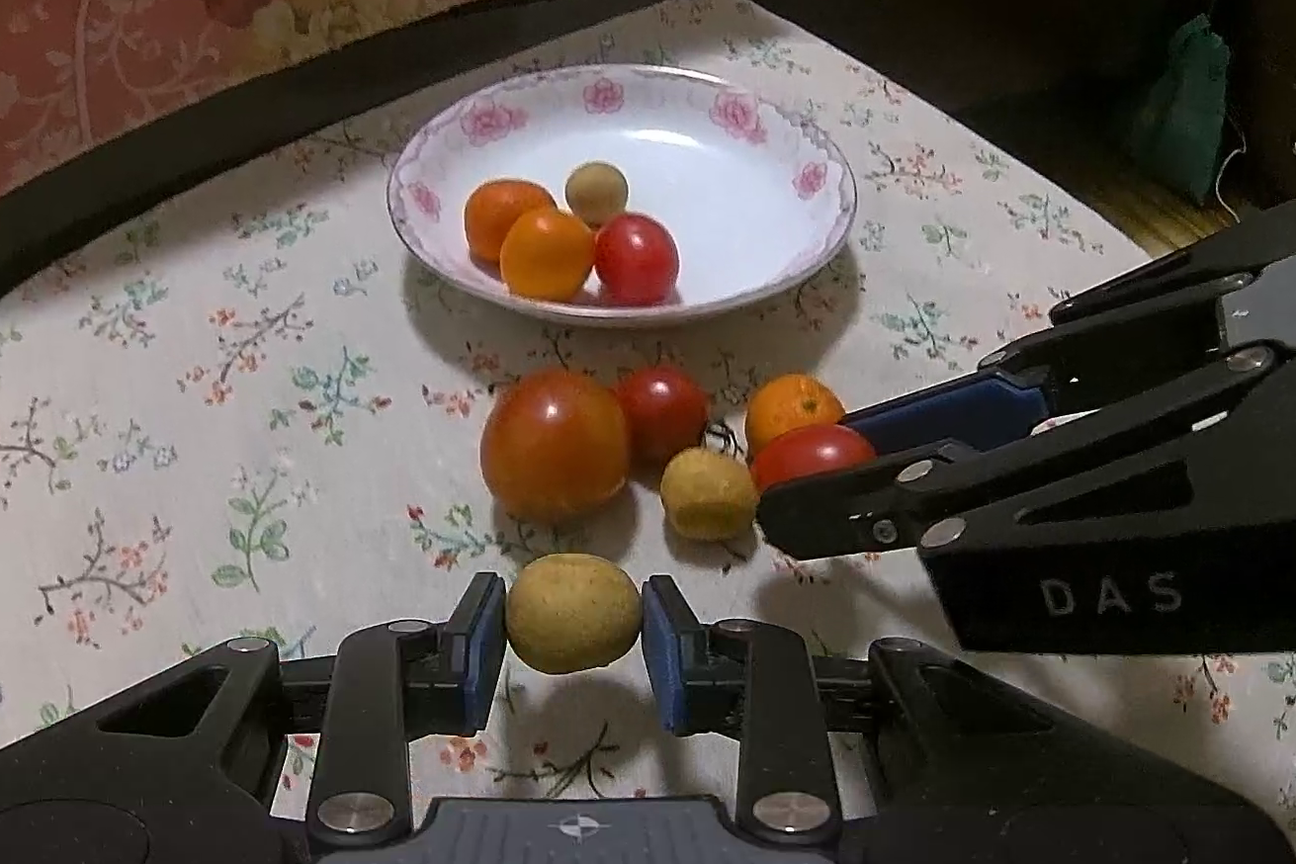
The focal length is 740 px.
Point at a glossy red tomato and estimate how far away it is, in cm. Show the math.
Location: (638, 257)
Endpoints: (594, 259), (679, 259)
Size in the image = 679 - 594 = 85 px
Actual size ≈ 3.0 cm
Depth = focal length · actual size / size in the image = 740 · 3.0 / 85 = 26.1 cm
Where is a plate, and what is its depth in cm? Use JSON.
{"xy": [738, 114], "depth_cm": 32.2}
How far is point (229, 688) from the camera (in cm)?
8.1
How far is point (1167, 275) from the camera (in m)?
0.123
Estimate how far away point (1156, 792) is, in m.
0.048
